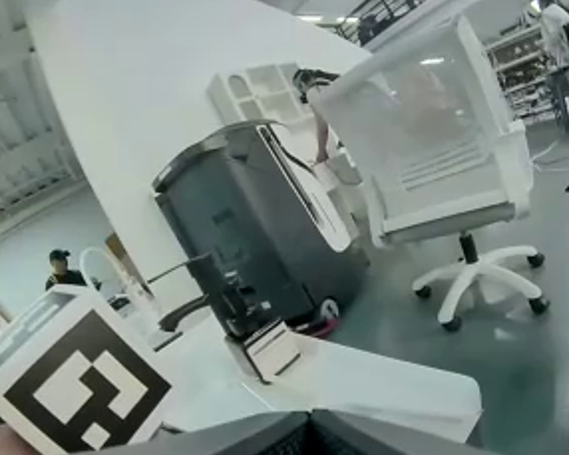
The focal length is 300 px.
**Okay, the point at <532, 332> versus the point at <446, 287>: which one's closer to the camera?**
point at <532, 332>

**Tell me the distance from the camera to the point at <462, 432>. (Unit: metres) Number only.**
0.17

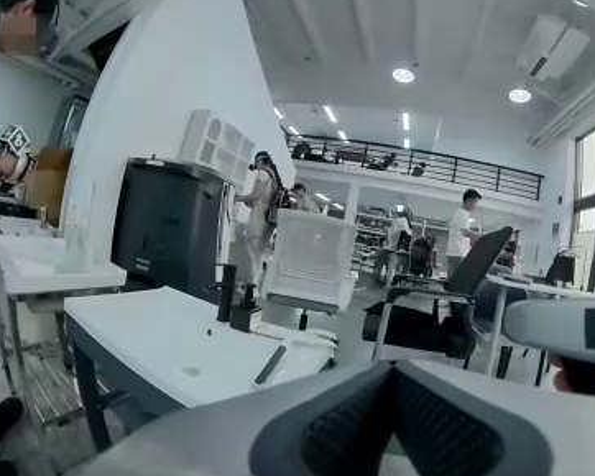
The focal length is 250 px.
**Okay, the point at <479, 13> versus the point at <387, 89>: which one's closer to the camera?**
point at <479, 13>

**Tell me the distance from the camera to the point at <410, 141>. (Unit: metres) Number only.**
5.67

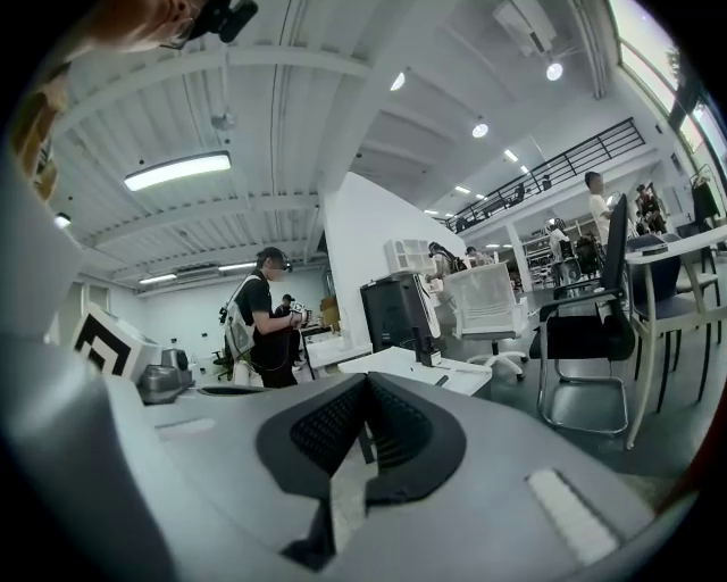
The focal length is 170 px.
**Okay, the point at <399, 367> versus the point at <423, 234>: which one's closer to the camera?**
point at <399, 367>

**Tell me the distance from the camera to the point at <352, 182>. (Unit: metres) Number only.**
3.21

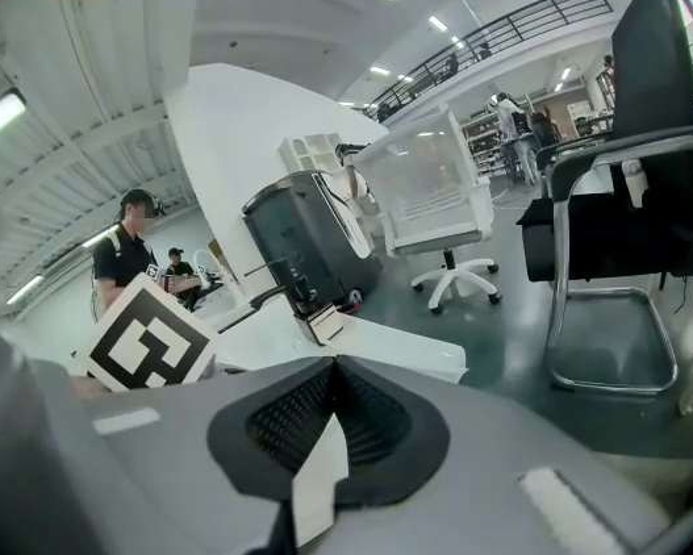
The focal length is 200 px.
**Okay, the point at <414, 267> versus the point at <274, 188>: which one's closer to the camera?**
point at <274, 188>

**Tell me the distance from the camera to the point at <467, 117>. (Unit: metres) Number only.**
3.58

